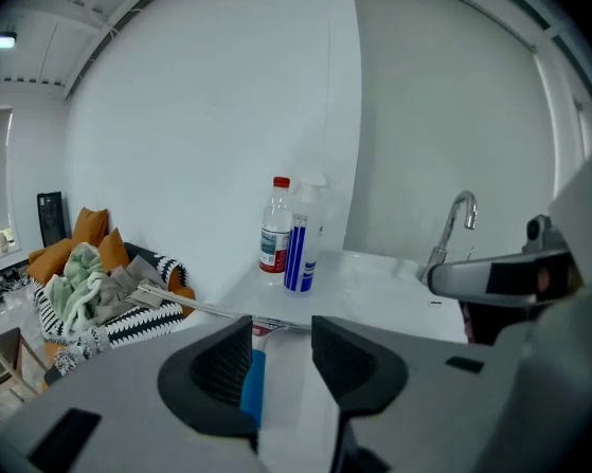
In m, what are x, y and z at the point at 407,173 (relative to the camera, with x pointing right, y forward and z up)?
(0.434, 0.539, 0.246)

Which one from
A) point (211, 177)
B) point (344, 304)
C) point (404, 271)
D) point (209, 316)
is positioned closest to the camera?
point (209, 316)

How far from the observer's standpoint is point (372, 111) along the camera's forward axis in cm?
50.0

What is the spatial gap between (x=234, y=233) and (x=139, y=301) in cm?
45.0

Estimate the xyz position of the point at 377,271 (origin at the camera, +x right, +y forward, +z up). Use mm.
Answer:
(233, 429, -99)

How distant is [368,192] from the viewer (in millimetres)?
585

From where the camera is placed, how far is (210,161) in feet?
1.56

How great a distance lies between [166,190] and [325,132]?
0.65 meters

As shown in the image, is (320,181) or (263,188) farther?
(263,188)

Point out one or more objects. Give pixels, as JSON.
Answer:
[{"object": "blue handle", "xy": [253, 384]}]

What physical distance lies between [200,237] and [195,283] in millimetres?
242

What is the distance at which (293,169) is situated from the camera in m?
0.44

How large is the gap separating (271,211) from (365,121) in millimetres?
548

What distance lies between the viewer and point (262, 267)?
33.6 cm

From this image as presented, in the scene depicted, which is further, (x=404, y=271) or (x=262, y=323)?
(x=404, y=271)

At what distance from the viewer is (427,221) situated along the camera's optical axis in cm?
56.8

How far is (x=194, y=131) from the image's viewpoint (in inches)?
17.98

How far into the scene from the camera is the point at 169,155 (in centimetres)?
49.6
